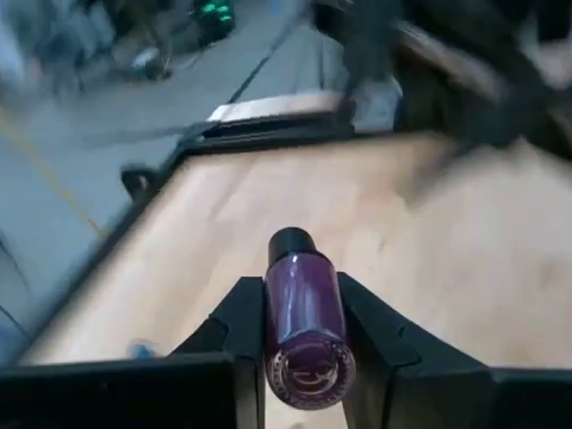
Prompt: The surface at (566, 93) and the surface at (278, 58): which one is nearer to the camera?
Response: surface at (566, 93)

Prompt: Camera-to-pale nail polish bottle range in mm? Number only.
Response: not visible

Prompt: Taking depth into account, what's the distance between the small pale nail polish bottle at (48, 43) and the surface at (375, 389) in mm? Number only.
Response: not found

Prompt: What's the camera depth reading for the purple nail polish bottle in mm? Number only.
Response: 73

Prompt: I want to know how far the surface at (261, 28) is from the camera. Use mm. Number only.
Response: 4409

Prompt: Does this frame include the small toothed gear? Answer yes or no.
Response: no

